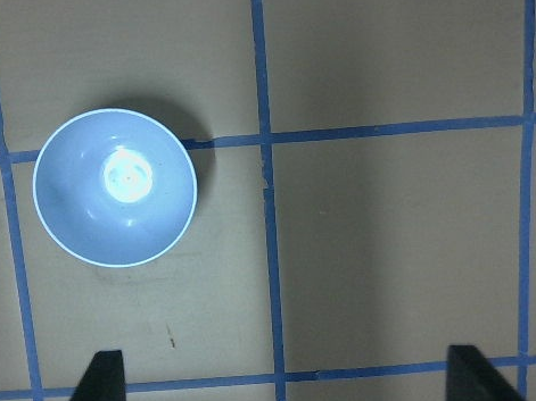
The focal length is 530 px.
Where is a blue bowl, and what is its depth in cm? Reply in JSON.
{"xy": [115, 184], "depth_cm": 49.9}
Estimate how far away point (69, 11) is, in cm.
48.1
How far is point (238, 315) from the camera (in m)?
0.52
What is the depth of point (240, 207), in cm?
50.5
